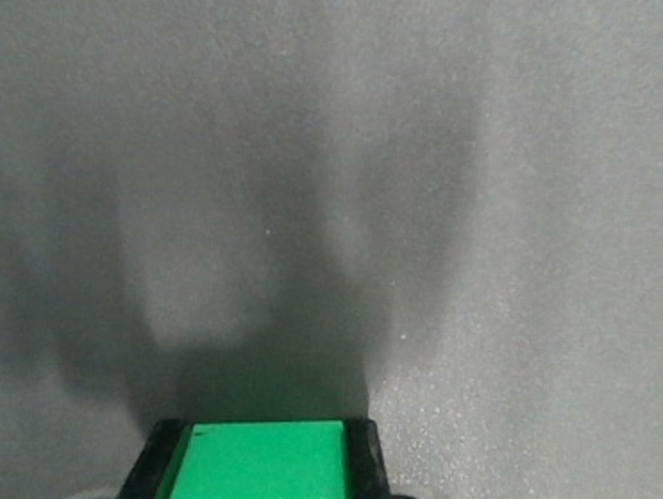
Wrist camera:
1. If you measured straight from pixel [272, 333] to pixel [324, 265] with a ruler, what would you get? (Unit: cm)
That's roughly 2.0 centimetres.
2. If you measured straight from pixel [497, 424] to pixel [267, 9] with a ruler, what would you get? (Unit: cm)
That's roughly 10.6 centimetres.
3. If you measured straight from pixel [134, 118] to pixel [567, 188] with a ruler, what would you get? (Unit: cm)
That's roughly 9.1 centimetres.
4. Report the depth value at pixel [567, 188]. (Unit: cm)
Depth: 14.8 centimetres.
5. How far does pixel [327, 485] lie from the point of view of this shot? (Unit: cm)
About 13.1 centimetres.
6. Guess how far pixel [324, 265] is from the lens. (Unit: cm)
About 15.0 centimetres.
